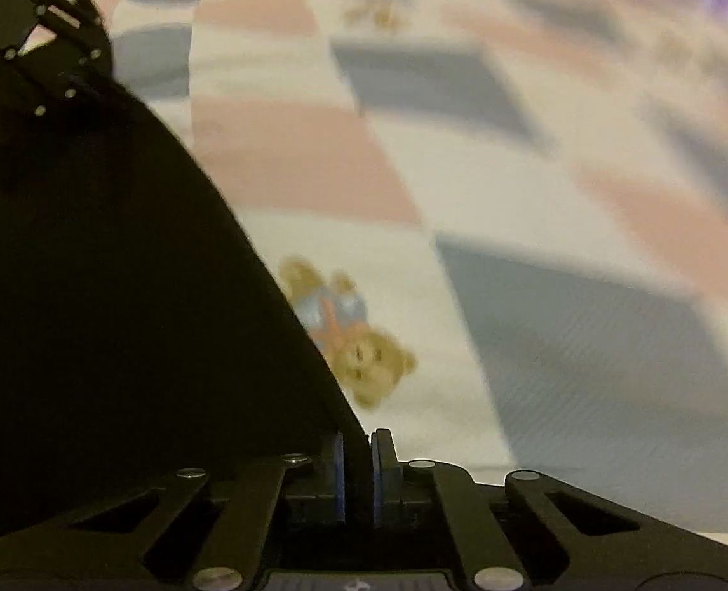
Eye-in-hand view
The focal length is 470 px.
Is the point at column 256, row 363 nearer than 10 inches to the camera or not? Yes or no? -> Yes
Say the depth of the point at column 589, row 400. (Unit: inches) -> Approximately 7.2 inches
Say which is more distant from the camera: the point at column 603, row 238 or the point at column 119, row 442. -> The point at column 603, row 238
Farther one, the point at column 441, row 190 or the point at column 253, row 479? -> The point at column 441, row 190
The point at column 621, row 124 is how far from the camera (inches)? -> Approximately 12.6 inches
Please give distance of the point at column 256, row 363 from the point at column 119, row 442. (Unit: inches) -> Approximately 2.6 inches
